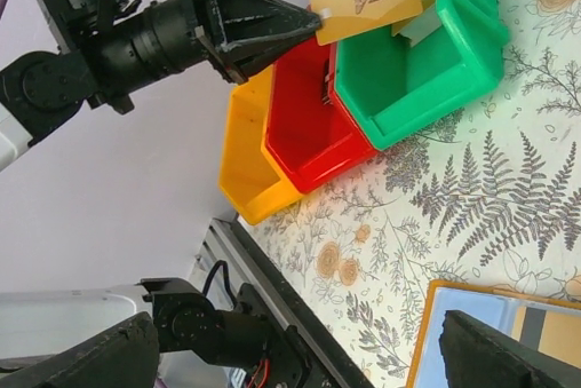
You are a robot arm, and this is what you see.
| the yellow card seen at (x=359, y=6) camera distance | 39.4 centimetres |
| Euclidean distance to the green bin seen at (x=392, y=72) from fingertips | 37.1 centimetres |
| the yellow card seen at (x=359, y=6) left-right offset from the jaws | right by 4.6 centimetres |
